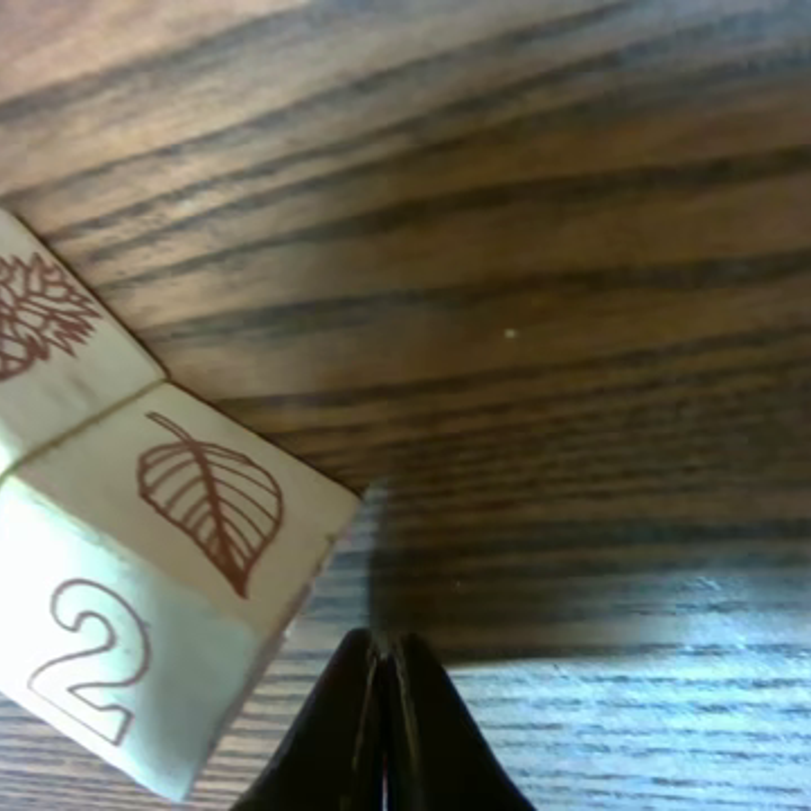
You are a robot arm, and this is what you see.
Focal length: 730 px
Would a ruler show the leaf block @ <154, 589> as wider than 20 mm?
[1] No [2] Yes

[2] Yes

